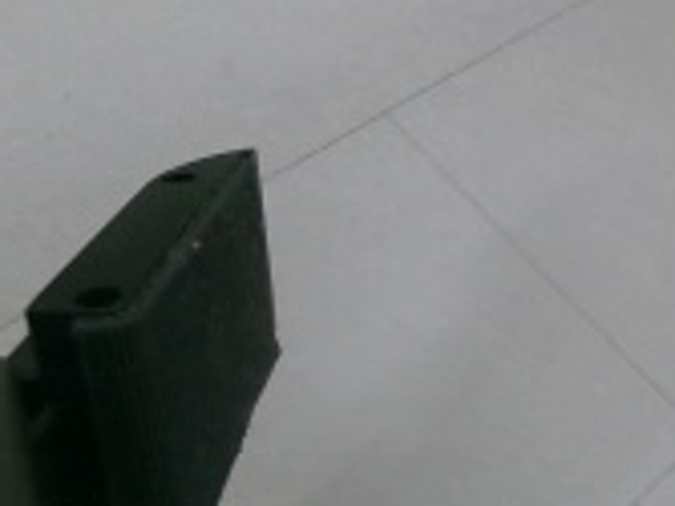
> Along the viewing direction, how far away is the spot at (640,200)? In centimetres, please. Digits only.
17.7
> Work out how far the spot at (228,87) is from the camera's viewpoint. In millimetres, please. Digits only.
191
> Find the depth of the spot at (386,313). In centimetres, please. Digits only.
16.2
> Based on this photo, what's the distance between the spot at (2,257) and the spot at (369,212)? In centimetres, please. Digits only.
6.6
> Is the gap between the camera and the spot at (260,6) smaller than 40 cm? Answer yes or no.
Yes
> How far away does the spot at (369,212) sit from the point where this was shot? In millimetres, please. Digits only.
174
